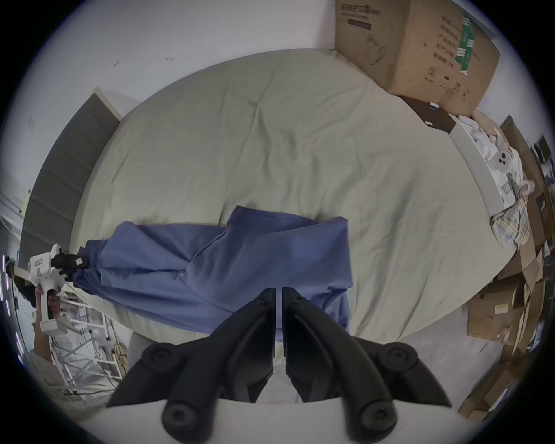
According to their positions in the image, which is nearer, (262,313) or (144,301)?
(262,313)

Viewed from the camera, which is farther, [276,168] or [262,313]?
[276,168]

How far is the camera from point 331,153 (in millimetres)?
269

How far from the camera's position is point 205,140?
12.84 inches

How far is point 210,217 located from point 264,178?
0.368 feet

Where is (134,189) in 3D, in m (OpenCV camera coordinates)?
(-0.377, -0.087, 0.322)

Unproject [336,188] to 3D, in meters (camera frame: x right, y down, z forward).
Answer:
(0.093, -0.053, 0.246)

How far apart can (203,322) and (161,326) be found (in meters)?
0.11

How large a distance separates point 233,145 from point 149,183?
0.23 meters

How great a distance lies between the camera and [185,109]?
41.1 cm

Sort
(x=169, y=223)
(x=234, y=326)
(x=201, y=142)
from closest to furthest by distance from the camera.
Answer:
(x=234, y=326) → (x=169, y=223) → (x=201, y=142)

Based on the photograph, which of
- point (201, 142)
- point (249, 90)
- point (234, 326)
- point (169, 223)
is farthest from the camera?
point (249, 90)

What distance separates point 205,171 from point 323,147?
0.23 metres

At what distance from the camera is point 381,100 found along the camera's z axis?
12.56 inches

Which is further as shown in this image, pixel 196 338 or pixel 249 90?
pixel 249 90

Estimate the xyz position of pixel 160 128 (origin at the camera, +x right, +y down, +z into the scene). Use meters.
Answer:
(-0.389, -0.311, 0.399)

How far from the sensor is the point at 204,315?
0.20 metres

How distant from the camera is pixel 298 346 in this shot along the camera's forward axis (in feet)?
0.23

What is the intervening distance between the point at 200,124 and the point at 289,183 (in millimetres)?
310

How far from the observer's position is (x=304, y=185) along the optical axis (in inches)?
9.98

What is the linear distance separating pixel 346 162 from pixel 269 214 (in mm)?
164

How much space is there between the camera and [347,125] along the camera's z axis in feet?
0.95

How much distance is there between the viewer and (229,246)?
0.21m
